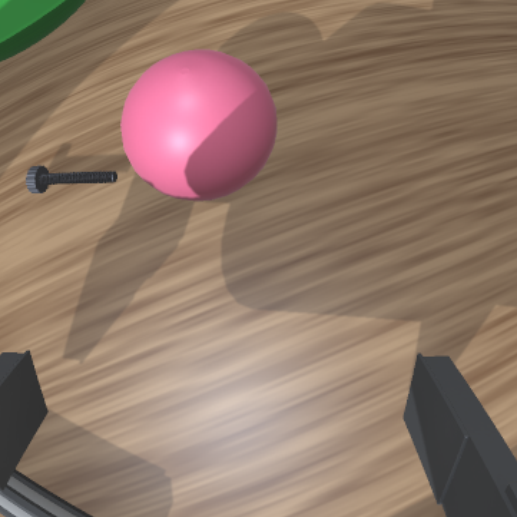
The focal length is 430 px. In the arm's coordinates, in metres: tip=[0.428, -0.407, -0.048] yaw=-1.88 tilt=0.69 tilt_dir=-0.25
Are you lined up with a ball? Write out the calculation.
Ball: at (199, 125)
Where the gripper would land if lowered straight down: (224, 391)
Gap right in the image ~ -0.003 m
Gap up in the image ~ 0.056 m
Image right, in the arm's axes = (cos(yaw), sin(yaw)) = (cos(-1.88), sin(-1.88)) = (-0.304, -0.953)
Image up, in the arm's axes = (-sin(yaw), cos(yaw)) = (0.953, -0.304)
Move = gap right * image right + gap up * image up = -0.003 * (-0.304, -0.953) + 0.056 * (0.953, -0.304) = (0.054, -0.014) m
Goal = tip + move = (0.428, -0.407) + (0.054, -0.014) = (0.482, -0.421) m
Distance to move = sqrt(0.054**2 + (-0.014)**2) = 0.056 m
Lined up (within 0.02 m)? 0.056 >= 0.02, so no
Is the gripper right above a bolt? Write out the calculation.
Bolt: at (45, 179)
Where the gripper would land if lowered straight down: (224, 391)
Gap right in the image ~ -0.062 m
Gap up in the image ~ 0.066 m
Image right, in the arm's axes = (cos(yaw), sin(yaw)) = (cos(-1.88), sin(-1.88)) = (-0.304, -0.953)
Image up, in the arm's axes = (-sin(yaw), cos(yaw)) = (0.953, -0.304)
Move = gap right * image right + gap up * image up = -0.062 * (-0.304, -0.953) + 0.066 * (0.953, -0.304) = (0.082, 0.039) m
Goal = tip + move = (0.428, -0.407) + (0.082, 0.039) = (0.510, -0.368) m
Distance to move = sqrt(0.082**2 + 0.039**2) = 0.091 m
Lined up (within 0.02 m)? 0.091 >= 0.02, so no
